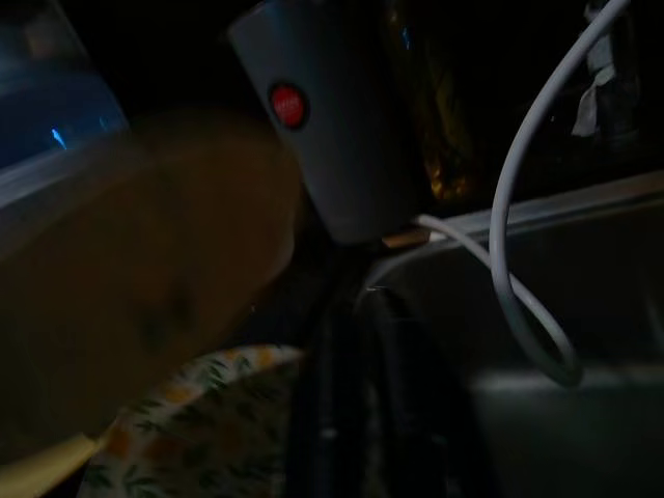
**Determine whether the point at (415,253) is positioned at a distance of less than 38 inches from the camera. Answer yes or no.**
Yes

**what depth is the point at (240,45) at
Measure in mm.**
Roughly 389 millimeters

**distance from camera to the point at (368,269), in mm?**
Roughly 435 millimeters

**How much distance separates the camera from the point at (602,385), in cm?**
Roughly 38.5 centimeters

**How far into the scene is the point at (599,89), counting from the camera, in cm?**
Roughly 34.8 centimeters

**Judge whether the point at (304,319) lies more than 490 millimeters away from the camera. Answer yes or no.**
No

